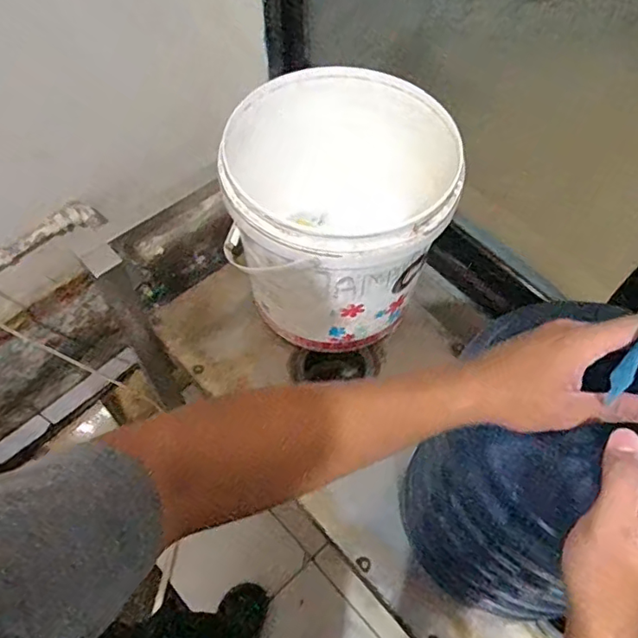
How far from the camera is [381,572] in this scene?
2.393 ft

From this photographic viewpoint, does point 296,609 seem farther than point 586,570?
Yes

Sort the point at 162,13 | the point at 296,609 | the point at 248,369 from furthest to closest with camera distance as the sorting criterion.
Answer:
the point at 296,609 → the point at 162,13 → the point at 248,369

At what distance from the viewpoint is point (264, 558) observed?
1.351m

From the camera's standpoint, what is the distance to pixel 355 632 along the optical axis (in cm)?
129.6

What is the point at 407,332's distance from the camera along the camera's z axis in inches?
39.03

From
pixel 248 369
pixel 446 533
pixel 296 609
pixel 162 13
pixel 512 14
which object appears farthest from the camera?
pixel 296 609

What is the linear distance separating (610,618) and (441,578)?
43.5 centimetres

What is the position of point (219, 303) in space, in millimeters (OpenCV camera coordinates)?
(-167, -25, 932)

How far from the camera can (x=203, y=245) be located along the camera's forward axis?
1.459 metres

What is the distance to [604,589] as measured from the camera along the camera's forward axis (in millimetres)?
316

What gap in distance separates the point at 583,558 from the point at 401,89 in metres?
0.637

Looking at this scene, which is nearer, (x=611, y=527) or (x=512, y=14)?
(x=611, y=527)

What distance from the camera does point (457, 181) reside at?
68.7cm

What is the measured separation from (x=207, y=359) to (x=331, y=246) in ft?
1.140

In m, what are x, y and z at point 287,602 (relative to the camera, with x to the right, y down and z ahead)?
(-0.075, 0.672, 1.320)

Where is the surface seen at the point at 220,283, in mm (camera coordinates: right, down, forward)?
(-167, -59, 938)

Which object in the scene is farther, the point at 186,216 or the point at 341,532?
the point at 186,216

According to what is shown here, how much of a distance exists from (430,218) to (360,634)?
3.503 ft

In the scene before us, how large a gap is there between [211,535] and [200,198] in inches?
32.40

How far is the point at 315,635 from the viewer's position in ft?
4.242

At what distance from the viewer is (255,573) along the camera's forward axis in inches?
52.62
